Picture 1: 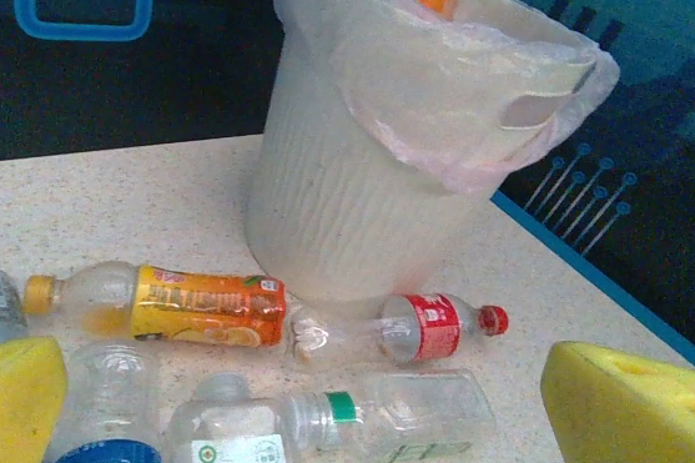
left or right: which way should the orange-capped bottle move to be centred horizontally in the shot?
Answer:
Right.
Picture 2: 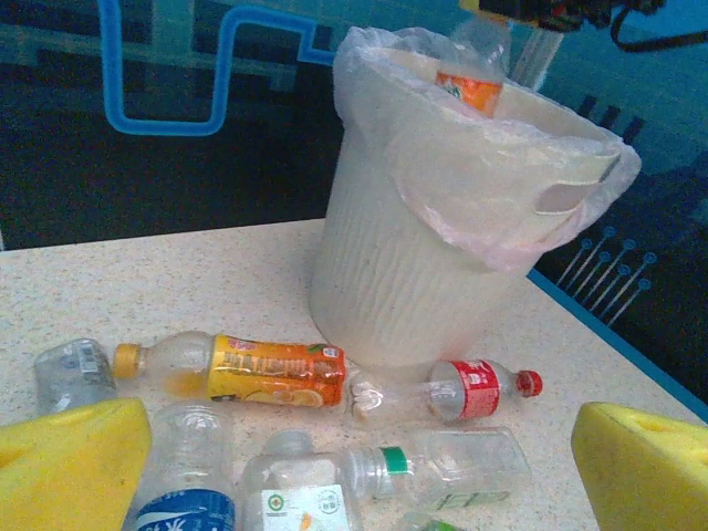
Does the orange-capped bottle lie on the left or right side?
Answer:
Left.
